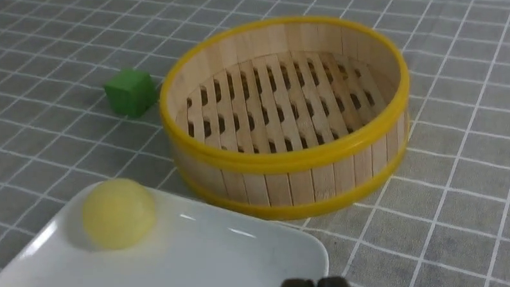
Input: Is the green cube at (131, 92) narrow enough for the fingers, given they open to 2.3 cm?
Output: no
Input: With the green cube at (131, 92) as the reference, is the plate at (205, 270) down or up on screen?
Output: down
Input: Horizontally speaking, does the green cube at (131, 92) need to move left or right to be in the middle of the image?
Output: right
